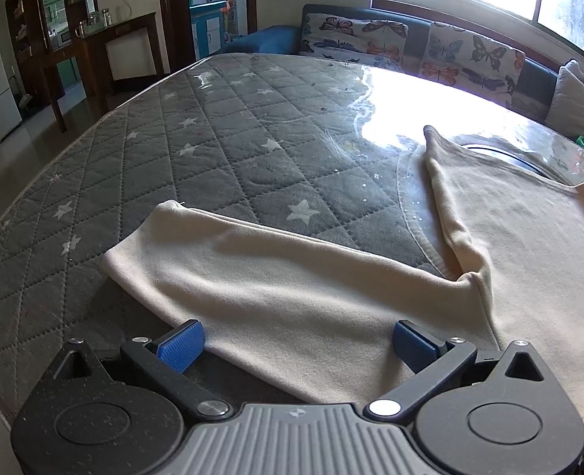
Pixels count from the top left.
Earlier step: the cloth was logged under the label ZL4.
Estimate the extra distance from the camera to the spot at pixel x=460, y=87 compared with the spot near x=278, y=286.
110.6 centimetres, approximately.
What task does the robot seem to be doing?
Handling or folding cloth
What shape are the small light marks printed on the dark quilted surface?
Five-pointed stars
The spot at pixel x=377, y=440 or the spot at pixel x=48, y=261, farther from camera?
It would be the spot at pixel x=48, y=261.
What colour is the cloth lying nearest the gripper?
The cloth is cream or beige.
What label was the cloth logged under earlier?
The cloth was logged under the label ZL4.
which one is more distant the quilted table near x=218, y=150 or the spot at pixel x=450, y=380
The quilted table near x=218, y=150 lies farther out.
